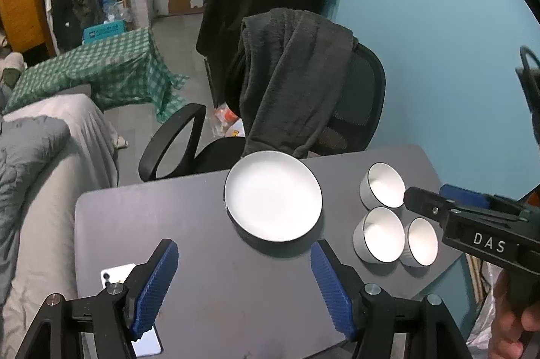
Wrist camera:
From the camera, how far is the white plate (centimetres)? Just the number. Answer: 43
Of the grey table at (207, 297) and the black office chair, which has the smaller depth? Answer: grey table
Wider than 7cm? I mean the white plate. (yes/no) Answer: yes
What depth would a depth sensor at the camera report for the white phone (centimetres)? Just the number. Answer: 28
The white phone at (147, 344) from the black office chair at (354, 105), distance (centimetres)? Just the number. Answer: 71
